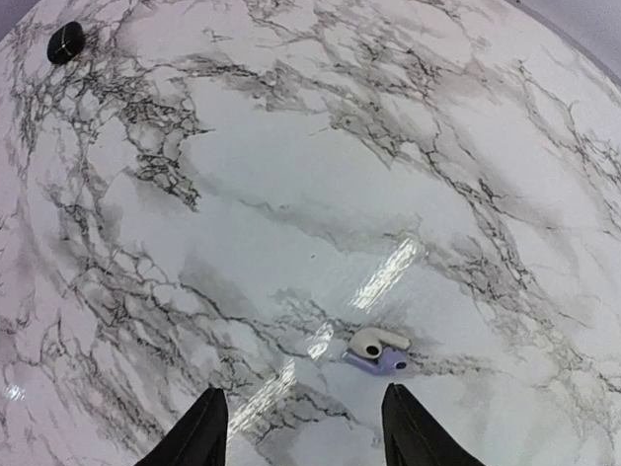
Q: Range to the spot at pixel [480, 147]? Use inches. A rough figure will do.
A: I'd estimate 8 inches.
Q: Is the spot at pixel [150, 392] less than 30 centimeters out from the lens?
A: yep
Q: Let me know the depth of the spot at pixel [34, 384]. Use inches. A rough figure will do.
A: I'd say 7 inches.
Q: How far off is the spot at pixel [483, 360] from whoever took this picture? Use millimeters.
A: 162 millimeters or so.
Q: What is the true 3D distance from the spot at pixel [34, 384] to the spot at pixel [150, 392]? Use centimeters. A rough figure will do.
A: 12 centimeters
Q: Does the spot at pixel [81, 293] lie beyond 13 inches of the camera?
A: nope
